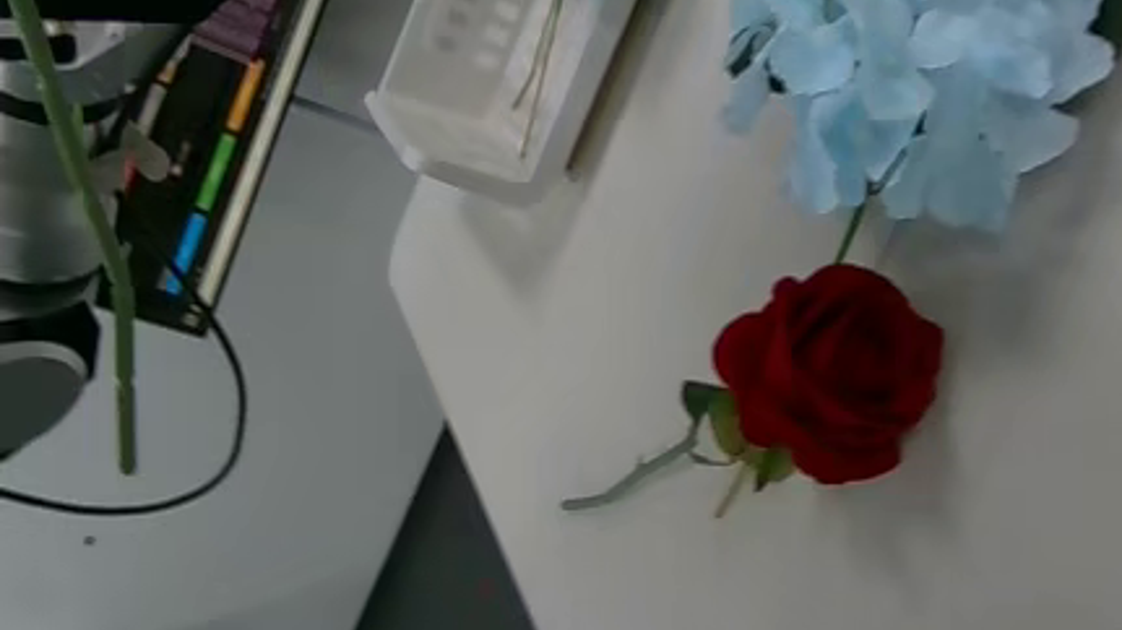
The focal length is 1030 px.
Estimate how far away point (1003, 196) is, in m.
0.354
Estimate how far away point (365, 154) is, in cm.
264.0
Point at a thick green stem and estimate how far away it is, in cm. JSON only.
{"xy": [683, 449], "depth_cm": 53.3}
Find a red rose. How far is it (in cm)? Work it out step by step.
Pixel: (844, 373)
Opposite edges: (743, 316), (921, 421)
Size in pixels = √((921 − 743)² + (421 − 316)²) = 207 px
Real size ≈ 7.9 cm
Distance = focal length × real size ÷ size in pixels = 1030 × 7.9 ÷ 207 = 39.3 cm
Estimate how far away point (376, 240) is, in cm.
273.1
